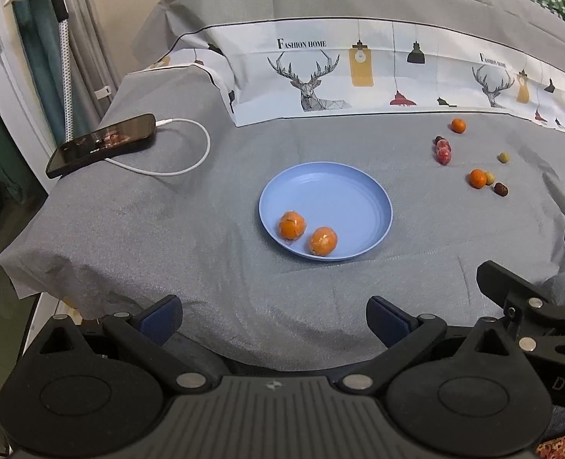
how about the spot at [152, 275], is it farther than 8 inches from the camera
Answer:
yes
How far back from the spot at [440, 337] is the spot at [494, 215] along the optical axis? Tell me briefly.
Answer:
Estimated 13.2 inches.
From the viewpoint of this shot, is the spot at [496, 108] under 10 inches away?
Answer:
no
